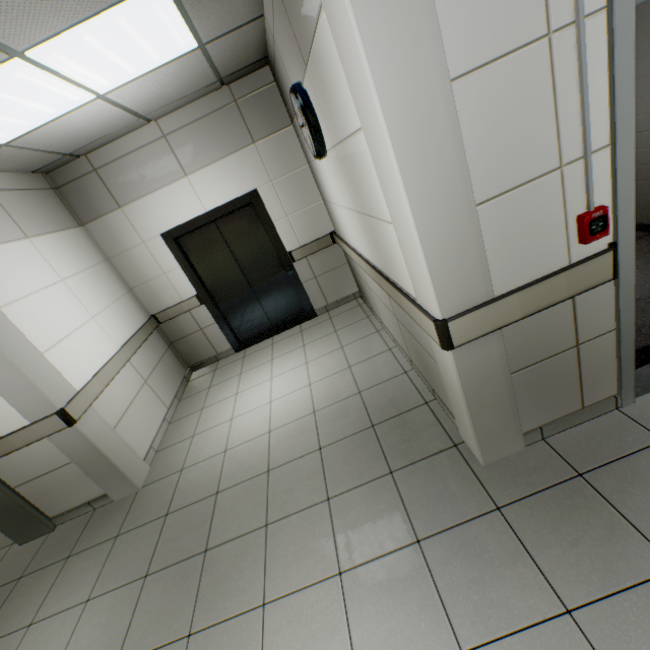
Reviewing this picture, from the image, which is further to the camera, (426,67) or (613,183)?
(613,183)

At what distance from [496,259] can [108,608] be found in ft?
11.3

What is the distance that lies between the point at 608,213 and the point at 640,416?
131 cm

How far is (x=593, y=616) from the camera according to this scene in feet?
4.54

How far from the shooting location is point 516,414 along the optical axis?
198cm

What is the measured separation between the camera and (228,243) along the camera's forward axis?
4844 mm

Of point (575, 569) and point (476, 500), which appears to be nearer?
point (575, 569)

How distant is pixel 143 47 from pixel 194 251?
8.64 ft

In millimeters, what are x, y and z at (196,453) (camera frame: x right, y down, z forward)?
(-1384, 1384, 3500)

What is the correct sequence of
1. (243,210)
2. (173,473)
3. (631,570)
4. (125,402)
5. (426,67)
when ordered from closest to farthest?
(426,67)
(631,570)
(173,473)
(125,402)
(243,210)

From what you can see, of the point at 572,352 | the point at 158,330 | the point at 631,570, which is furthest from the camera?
the point at 158,330

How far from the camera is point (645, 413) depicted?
2.00 metres

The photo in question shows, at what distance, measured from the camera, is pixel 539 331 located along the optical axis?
5.90ft

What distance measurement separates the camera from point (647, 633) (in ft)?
4.24

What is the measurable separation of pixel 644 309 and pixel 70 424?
16.6ft

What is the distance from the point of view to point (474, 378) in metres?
1.83

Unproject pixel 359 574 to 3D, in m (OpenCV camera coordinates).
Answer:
(0.20, 1.44, 1.88)

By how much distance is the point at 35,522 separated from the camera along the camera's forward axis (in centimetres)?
328

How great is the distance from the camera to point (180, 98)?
371 centimetres

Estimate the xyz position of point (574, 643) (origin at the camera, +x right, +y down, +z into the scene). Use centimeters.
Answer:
(103, 132, 134)

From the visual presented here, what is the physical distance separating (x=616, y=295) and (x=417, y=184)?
4.30 ft

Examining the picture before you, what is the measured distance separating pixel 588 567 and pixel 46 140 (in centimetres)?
524

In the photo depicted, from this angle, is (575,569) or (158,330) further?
(158,330)
